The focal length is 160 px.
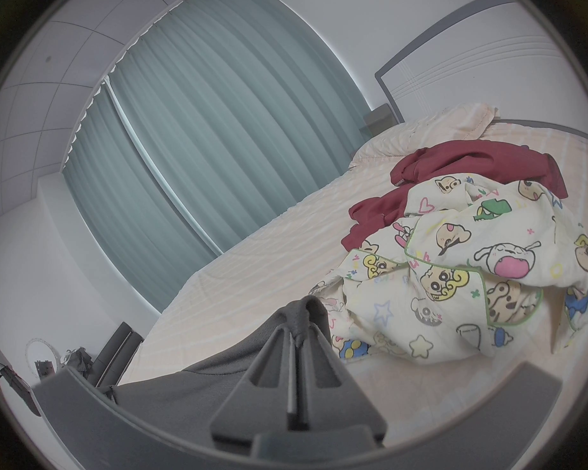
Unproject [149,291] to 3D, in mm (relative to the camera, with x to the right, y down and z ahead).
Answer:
(-1953, 746, 1701)

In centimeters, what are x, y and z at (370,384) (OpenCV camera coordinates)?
(8.1, 15.5, 12.5)

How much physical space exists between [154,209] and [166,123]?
0.805 m

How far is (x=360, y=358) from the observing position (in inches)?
6.06

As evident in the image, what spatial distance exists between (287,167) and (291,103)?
20.12 inches

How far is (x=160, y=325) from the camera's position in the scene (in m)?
0.690

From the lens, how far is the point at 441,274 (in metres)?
0.118

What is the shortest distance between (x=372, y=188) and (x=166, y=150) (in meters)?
1.605

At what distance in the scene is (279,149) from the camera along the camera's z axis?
1195mm

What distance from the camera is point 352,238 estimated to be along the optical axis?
12.71 inches

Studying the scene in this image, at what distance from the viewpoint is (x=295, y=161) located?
48.67 inches

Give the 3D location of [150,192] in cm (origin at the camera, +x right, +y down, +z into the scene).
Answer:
(-137.1, -41.4, 123.7)

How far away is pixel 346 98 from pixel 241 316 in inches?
62.84

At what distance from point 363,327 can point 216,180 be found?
1423mm

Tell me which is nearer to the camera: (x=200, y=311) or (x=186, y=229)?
(x=200, y=311)

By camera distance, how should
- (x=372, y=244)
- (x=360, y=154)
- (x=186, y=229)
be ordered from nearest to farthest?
(x=372, y=244) < (x=360, y=154) < (x=186, y=229)

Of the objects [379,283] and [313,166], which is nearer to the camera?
[379,283]

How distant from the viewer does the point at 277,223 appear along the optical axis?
0.895 m

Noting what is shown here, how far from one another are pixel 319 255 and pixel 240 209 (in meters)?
1.134

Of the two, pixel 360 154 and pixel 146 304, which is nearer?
pixel 360 154

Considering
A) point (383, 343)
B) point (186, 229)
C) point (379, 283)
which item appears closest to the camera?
point (383, 343)

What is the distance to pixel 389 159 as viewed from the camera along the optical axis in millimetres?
605

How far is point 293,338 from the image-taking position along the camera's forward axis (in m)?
0.072
